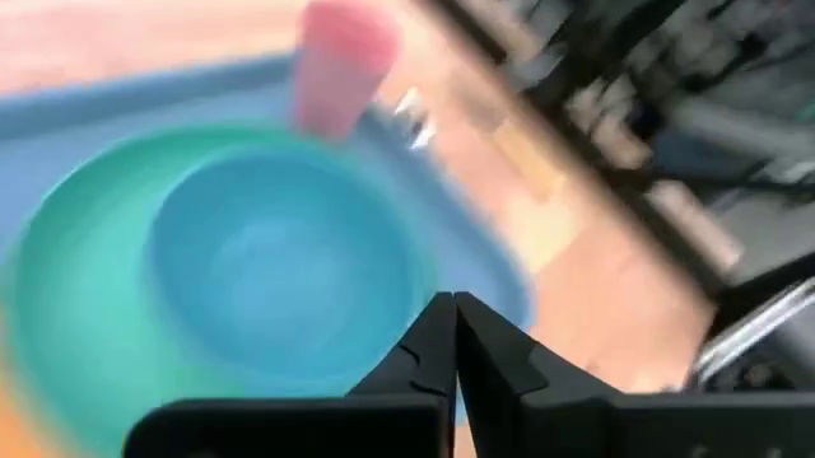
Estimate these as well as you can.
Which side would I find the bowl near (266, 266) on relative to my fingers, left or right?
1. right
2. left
2
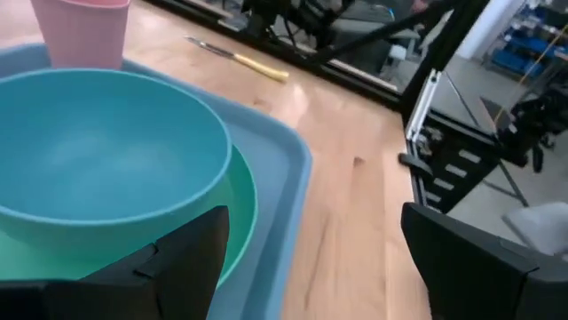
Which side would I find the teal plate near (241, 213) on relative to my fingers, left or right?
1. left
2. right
1
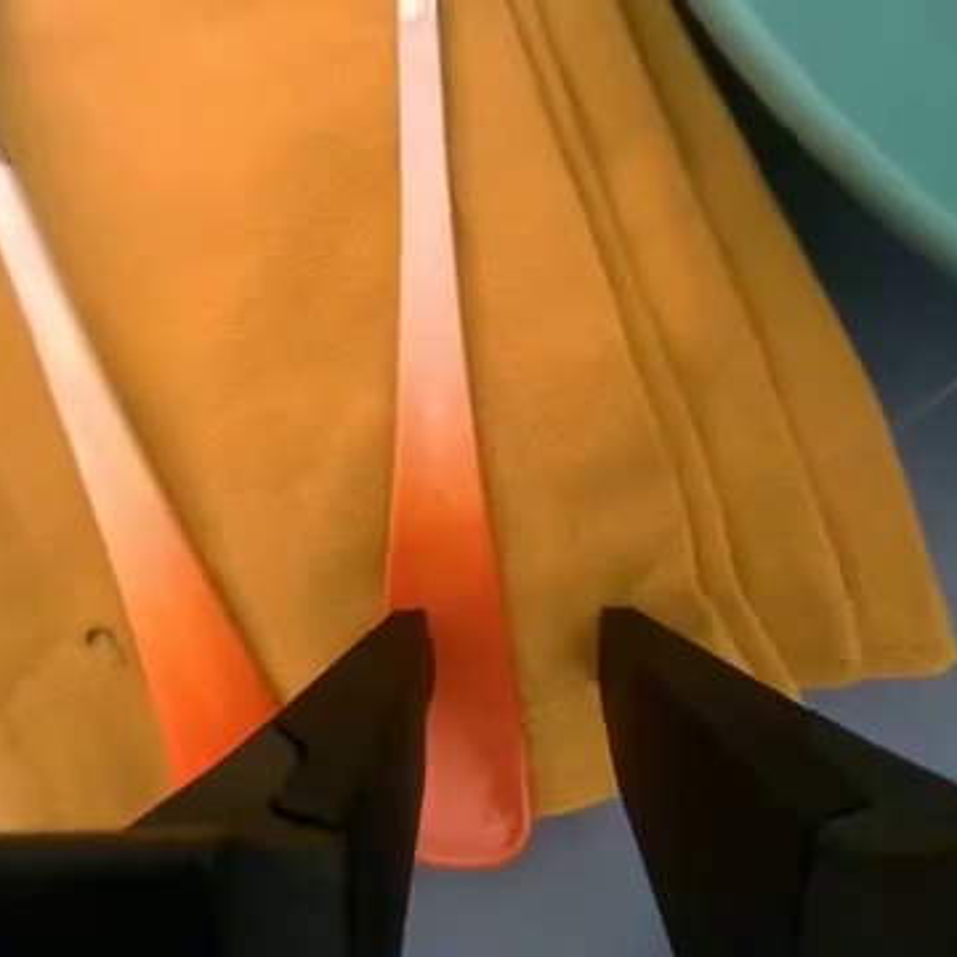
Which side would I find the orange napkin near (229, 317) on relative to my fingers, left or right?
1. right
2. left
2
